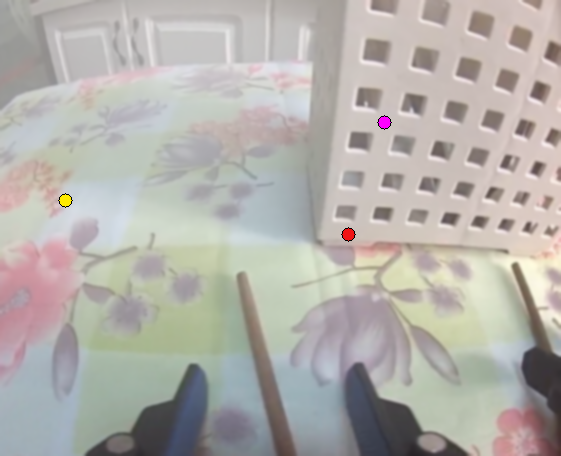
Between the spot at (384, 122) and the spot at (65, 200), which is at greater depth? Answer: the spot at (65, 200)
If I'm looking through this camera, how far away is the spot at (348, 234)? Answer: roughly 16.7 cm
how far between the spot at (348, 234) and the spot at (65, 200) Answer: roughly 16.9 cm
